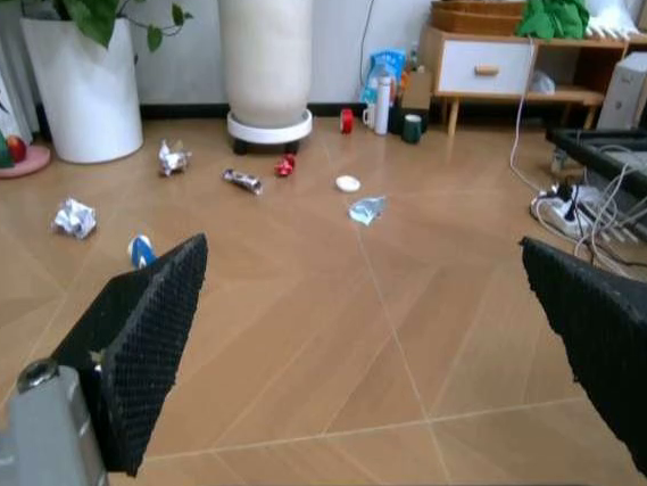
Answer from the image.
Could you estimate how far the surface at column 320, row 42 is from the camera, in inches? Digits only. 77.1
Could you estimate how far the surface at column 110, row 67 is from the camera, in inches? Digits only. 56.7
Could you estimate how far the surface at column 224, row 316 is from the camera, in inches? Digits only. 35.0
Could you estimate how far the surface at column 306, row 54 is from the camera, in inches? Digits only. 60.5
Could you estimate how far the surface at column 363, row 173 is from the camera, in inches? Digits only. 60.4
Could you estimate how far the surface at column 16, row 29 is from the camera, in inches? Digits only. 61.5
